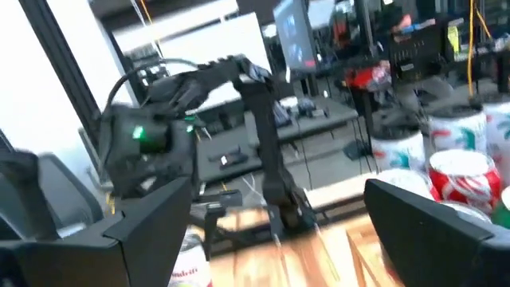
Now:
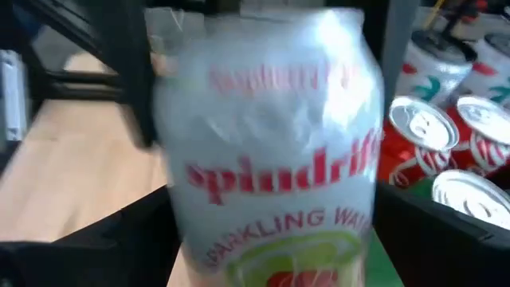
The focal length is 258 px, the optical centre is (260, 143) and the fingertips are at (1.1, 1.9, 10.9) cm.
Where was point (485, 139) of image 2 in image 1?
[459, 177]
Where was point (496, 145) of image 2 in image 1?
[471, 178]
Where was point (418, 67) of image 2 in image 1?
[384, 150]
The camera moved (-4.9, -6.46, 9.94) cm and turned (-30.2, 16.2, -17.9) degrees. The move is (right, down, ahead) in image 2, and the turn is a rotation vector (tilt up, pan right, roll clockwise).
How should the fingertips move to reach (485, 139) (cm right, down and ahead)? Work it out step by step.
Match in image 1: (459, 177)
Lens distortion: small
Without the rotation = (459, 177) rotated by (30.2, -16.2, 17.9) degrees = (367, 86)
Parallax in x = 367 - 485 = -118 px
Pixels from centre = 367 - 260 = 107 px
Depth = (focal length * move right - pixels from centre * move ahead) / parallax = (258 * (-4.9) - 107 * 9.94) / (-118) = (-1264.2 - 1063.58) / (-118) = -2327.78 / (-118) = 19.7 cm
Right of the camera ~ 17.4 cm
Down from the camera ~ -0.3 cm
From the fingertips = (right, down, depth) - fingertips = (17.4, -0.3, 19.7) - (1.1, 1.9, 10.9) = (16.3, -2.2, 8.8) cm
Is that point where the fingertips would close? no
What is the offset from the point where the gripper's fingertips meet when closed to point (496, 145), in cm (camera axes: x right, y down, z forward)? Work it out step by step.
Match in image 1: (471, 178)
Lens distortion: small
Without the rotation = (471, 178) rotated by (30.2, -16.2, 17.9) degrees = (374, 90)
Parallax in x = 374 - 496 = -122 px
Pixels from centre = 374 - 260 = 114 px
Depth = (focal length * move right - pixels from centre * move ahead) / parallax = (258 * (-4.9) - 114 * 9.94) / (-122) = (-1264.2 - 1133.16) / (-122) = -2397.36 / (-122) = 19.7 cm
Right of the camera ~ 18.3 cm
Down from the camera ~ 0.2 cm
From the fingertips = (right, down, depth) - fingertips = (18.3, 0.2, 19.7) - (1.1, 1.9, 10.9) = (17.2, -1.7, 8.8) cm
Is that point where the fingertips would close? no
